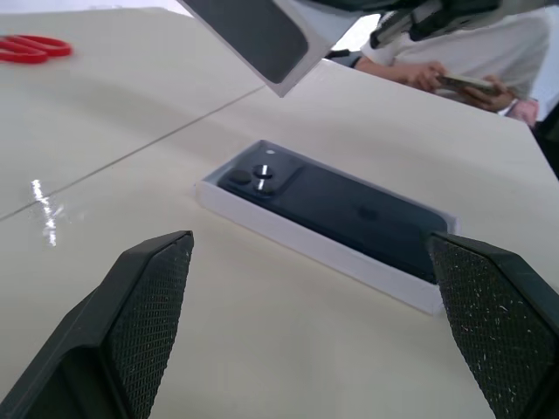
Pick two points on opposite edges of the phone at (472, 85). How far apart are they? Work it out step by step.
True size ≈ 16.1 cm
Endpoints: (437, 80), (497, 90)
Size in the image = √((497 − 437)² + (90 − 80)²) = 61 px
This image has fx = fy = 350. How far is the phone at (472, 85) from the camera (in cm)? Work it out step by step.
Depth = focal length × true size ÷ size in the image = 350 × 16.1 ÷ 61 = 92.4 cm
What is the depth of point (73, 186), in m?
0.243
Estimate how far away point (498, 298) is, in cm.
7.0
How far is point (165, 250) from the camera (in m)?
0.082
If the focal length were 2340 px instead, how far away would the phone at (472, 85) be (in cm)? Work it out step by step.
Depth = focal length × true size ÷ size in the image = 2340 × 16.1 ÷ 61 = 617.6 cm
